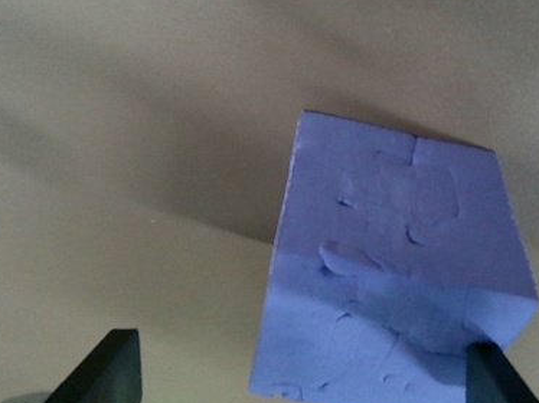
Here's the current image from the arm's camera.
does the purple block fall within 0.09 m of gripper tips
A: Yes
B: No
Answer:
A
